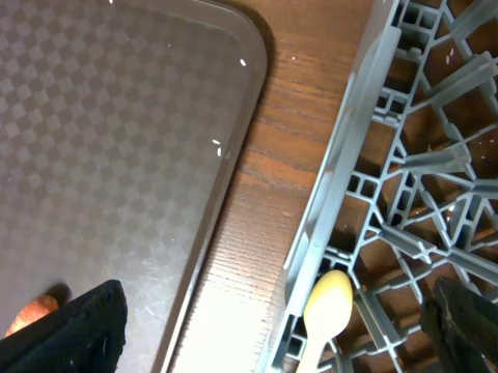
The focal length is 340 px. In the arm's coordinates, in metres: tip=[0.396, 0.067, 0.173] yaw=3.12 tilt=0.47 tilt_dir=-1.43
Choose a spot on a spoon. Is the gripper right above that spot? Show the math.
Spoon: at (328, 310)
Where the gripper would land: (290, 234)
Gap right in the picture ≈ 0.029 m
Gap up in the picture ≈ -0.050 m
Picture right, in the arm's axes = (cos(yaw), sin(yaw)) = (cos(3.12), sin(3.12)) = (-1.000, 0.022)
Picture up, in the arm's axes = (-sin(yaw), cos(yaw)) = (-0.022, -1.000)
Move = gap right * picture right + gap up * picture up = 0.029 * (-1.000, 0.022) + (-0.050) * (-0.022, -1.000) = (-0.028, 0.051) m
Target = tip + move = (0.396, 0.067) + (-0.028, 0.051) = (0.368, 0.118) m
Length of the move = sqrt((-0.028)^2 + 0.051^2) = 0.058 m
Lined up (within 0.02 m)? 0.058 >= 0.02, so no
